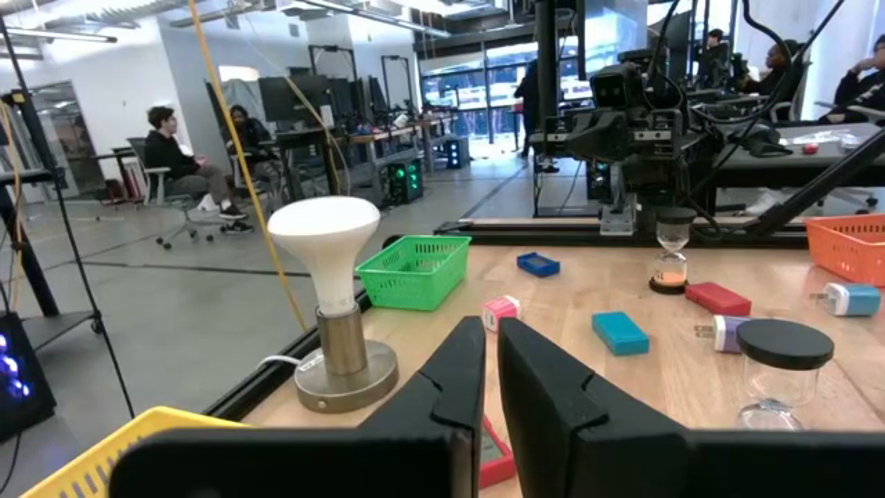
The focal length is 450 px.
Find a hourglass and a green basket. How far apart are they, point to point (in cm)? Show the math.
Hourglass: at (668, 281), depth ≈ 54.2 cm
Green basket: at (410, 275), depth ≈ 54.7 cm
Difference across the image ≈ 31.4 cm
Depth difference = 54.7 − 54.2 = 0.5 cm
Straight-line distance = √(difference across the image² + depth difference²) = √(31.4² + 0.5²) = 31.4 cm
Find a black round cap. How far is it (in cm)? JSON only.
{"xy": [784, 345], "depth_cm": 25.0}
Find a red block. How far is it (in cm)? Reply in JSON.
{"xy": [708, 292], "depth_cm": 50.2}
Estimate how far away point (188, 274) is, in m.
3.444
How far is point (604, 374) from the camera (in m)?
0.406
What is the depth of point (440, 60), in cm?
465.5
